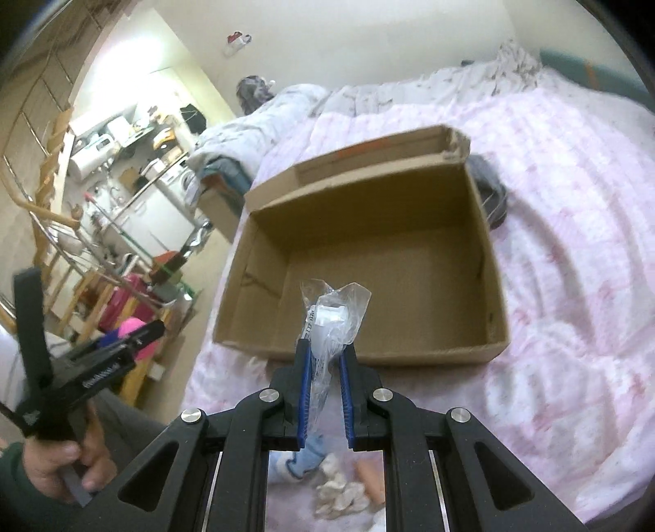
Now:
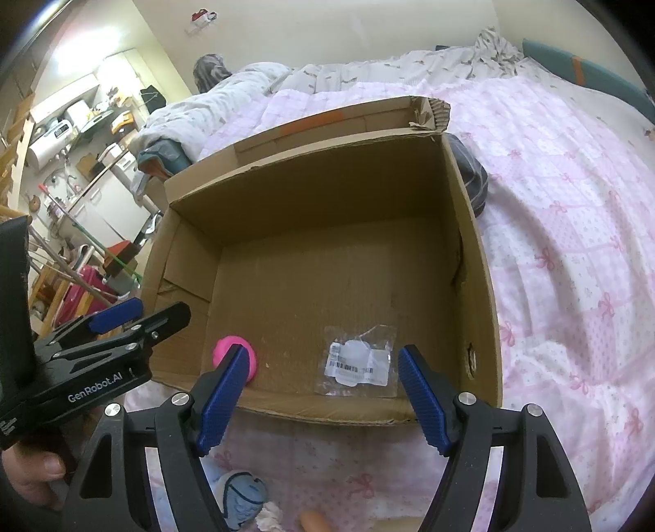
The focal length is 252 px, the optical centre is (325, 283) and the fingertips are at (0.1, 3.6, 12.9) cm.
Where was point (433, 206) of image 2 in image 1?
[462, 218]
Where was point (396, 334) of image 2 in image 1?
[435, 316]
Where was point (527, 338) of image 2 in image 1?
[541, 319]
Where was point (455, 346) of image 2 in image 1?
[481, 321]
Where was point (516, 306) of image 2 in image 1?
[530, 293]
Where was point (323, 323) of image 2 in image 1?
[378, 309]
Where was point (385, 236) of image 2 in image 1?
[425, 242]
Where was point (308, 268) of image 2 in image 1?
[365, 267]
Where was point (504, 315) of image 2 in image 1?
[521, 300]
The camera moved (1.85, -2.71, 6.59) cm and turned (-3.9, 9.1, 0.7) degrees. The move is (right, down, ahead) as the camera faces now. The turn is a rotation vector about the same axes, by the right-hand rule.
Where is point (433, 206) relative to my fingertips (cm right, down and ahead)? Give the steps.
Same point in image 1: (462, 218)
Lens distortion: too large to triangulate
Depth by eye ≈ 21.7 cm
Right of the camera ≈ 10.3 cm
Down from the camera ≈ -7.4 cm
Offset = (right, down, depth) − fingertips = (10.3, -7.4, 21.7) − (0.1, 3.6, 12.9) = (10.2, -11.0, 8.8) cm
Between the fingers? no
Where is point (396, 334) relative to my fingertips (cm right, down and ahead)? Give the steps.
Same point in image 1: (435, 316)
Lens distortion: small
With the camera's turn undone = (435, 316) rotated by (3.9, -9.1, -0.7) degrees = (390, 296)
Shift in y = 296 − 334 = -38 px
Pixels from centre = 296 − 283 = 13 px
Depth = (focal length × move down − pixels from centre × move ahead) ÷ shift = (252 × (-2.71) − 13 × 6.59) ÷ (-38) = (-682.92 − 85.67) ÷ (-38) = -768.59 ÷ (-38) = 20.2 cm
Right of the camera ≈ 5.9 cm
Down from the camera ≈ 4.3 cm
Offset = (right, down, depth) − fingertips = (5.9, 4.3, 20.2) − (0.1, 3.6, 12.9) = (5.8, 0.7, 7.3) cm
Between the fingers? no
